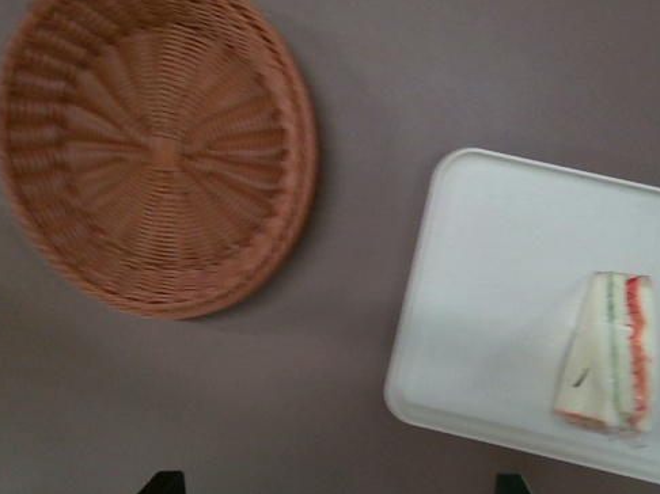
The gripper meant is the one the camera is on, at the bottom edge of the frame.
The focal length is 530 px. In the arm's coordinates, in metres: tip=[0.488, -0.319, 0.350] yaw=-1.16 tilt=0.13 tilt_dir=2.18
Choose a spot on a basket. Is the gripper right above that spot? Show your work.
Basket: pixel (155, 132)
Going straight down, the gripper lands at: (413, 295)
Gap right in the image: about -0.236 m
Gap up in the image: about 0.153 m
Image right, in the arm's axes = (cos(yaw), sin(yaw)) = (cos(-1.16), sin(-1.16)) = (0.399, -0.917)
Image up, in the arm's axes = (-sin(yaw), cos(yaw)) = (0.917, 0.399)
Move = gap right * image right + gap up * image up = -0.236 * (0.399, -0.917) + 0.153 * (0.917, 0.399) = (0.046, 0.277) m
New position = tip + move = (0.488, -0.319) + (0.046, 0.277) = (0.534, -0.042) m
Length of the move = sqrt(0.046^2 + 0.277^2) = 0.281 m
Lined up (within 0.02 m)? 0.281 >= 0.02, so no
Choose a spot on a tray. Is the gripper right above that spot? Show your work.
Tray: pixel (518, 231)
Going straight down, the gripper lands at: (413, 295)
Gap right in the image: about 0.094 m
Gap up in the image: about 0.061 m
Image right, in the arm's axes = (cos(yaw), sin(yaw)) = (cos(-1.16), sin(-1.16)) = (0.399, -0.917)
Image up, in the arm's axes = (-sin(yaw), cos(yaw)) = (0.917, 0.399)
Move = gap right * image right + gap up * image up = 0.094 * (0.399, -0.917) + 0.061 * (0.917, 0.399) = (0.093, -0.062) m
New position = tip + move = (0.488, -0.319) + (0.093, -0.062) = (0.581, -0.381) m
Length of the move = sqrt(0.093^2 + (-0.062)^2) = 0.112 m
Lined up (within 0.02 m)? 0.112 >= 0.02, so no
